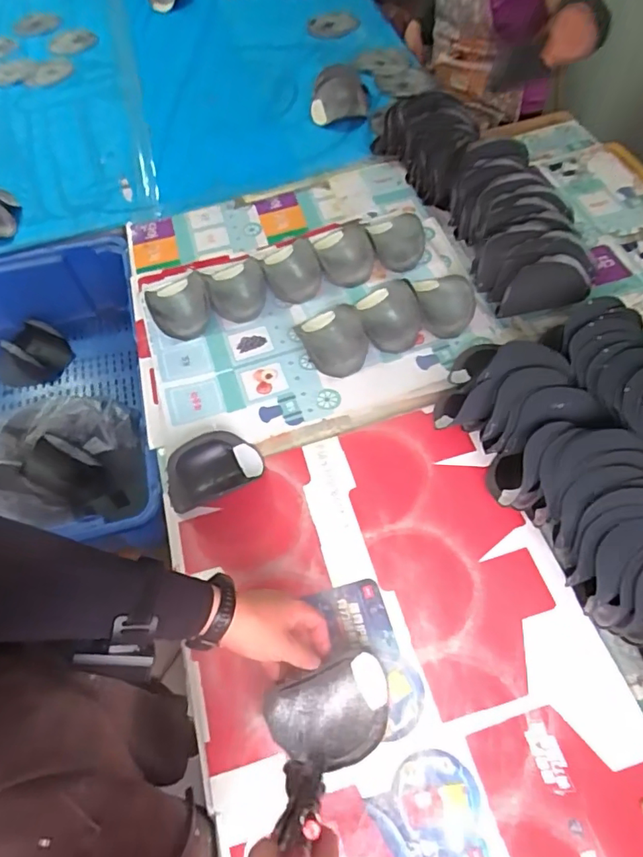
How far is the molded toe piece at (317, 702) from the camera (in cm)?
56.8
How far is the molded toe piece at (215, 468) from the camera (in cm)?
73.9
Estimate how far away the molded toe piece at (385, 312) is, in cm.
89.5
